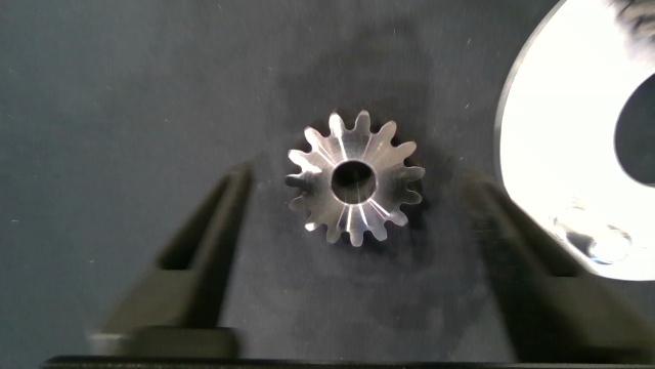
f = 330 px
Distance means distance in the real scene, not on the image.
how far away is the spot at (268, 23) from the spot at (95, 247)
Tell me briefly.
Around 13.7 centimeters.

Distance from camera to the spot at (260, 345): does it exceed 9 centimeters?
yes

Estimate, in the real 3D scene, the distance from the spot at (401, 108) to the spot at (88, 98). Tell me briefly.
The distance is about 13.5 centimeters.

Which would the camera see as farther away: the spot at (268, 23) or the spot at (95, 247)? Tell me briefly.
The spot at (95, 247) sits farther back.

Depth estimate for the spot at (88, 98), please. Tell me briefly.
About 14.3 centimeters from the camera.

